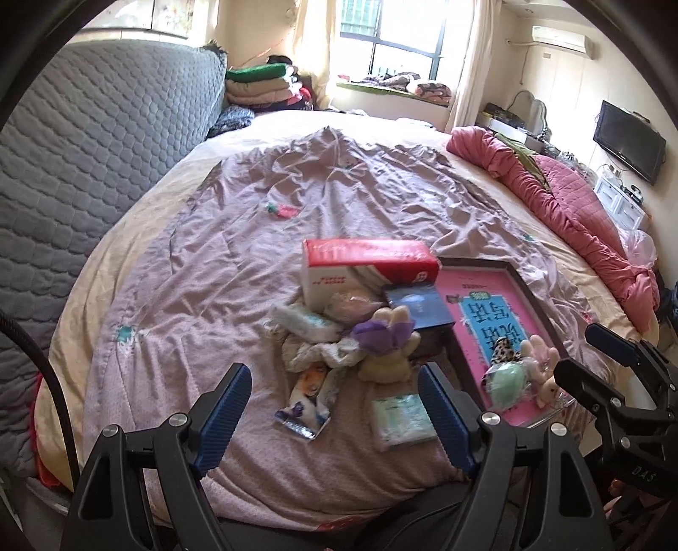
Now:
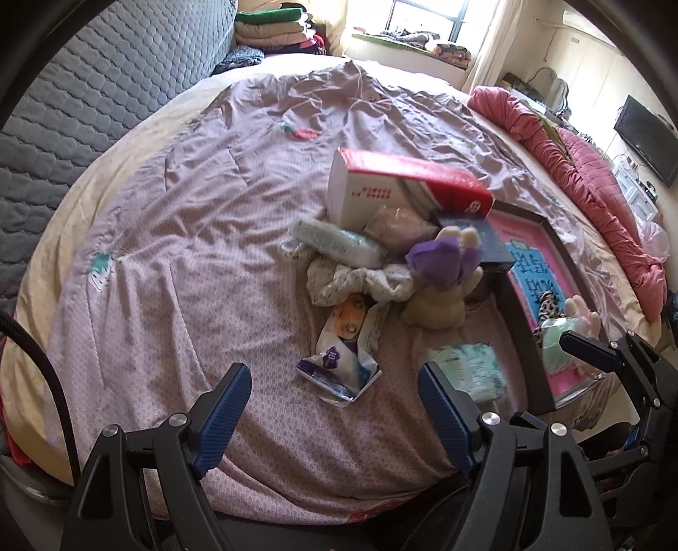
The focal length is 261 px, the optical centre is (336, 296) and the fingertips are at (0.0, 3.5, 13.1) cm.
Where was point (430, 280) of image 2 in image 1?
[370, 350]
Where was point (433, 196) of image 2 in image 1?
[382, 275]
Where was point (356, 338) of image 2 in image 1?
[316, 395]
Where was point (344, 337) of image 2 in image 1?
[308, 394]
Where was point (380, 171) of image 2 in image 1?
[334, 262]
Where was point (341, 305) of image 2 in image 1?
[306, 371]
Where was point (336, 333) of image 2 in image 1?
[302, 391]
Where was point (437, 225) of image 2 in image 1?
[384, 301]
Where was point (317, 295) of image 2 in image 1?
[288, 364]
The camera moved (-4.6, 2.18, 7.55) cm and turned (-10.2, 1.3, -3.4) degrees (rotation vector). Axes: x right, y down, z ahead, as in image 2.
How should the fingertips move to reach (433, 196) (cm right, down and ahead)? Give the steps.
In image 1: (382, 275)
Lens distortion: too large to triangulate
Depth by eye: about 23.9 cm
Right of the camera: about 9.9 cm
Down from the camera: about -10.2 cm
From the fingertips = (right, down, depth) - fingertips = (9.9, -10.2, 23.9) - (0.0, 3.5, 13.1) = (9.9, -13.7, 10.8) cm
Between the fingers? no
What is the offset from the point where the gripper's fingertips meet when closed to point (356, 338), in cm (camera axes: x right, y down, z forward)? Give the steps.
In image 1: (316, 395)
Lens distortion: small
Without the rotation = (316, 395) rotated by (10.2, -1.3, 3.4) degrees = (307, 343)
Shift in x = 307 - 356 = -49 px
Pixels from centre = 307 - 336 = -29 px
Depth = (focal length * move right - pixels from centre * move ahead) / shift = (261 * (-4.6) - (-29) * 7.55) / (-49) = (-1200.6 - (-218.95)) / (-49) = -981.65 / (-49) = 20.0 cm
Right of the camera = (x - centre x) * depth / focal length = (356 - 336) * 20.0 / 261 = 1.5 cm
Down from the camera = (y - centre y) * depth / focal length = (338 - 296) * 20.0 / 261 = 3.2 cm
From the fingertips = (right, down, depth) - fingertips = (1.5, 3.2, 20.0) - (0.0, 3.5, 13.1) = (1.5, -0.3, 6.9) cm
Between the fingers? no
